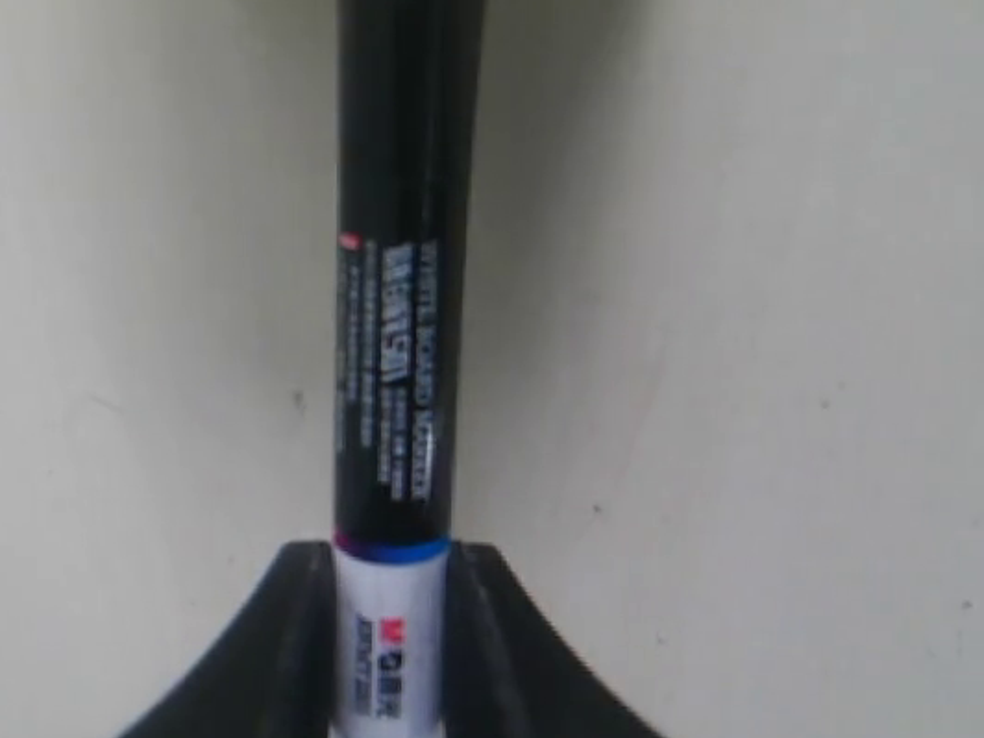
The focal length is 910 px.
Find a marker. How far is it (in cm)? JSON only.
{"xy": [411, 19], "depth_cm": 8.3}
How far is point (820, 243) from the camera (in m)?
0.112
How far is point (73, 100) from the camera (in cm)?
13.3
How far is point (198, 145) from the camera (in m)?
0.131
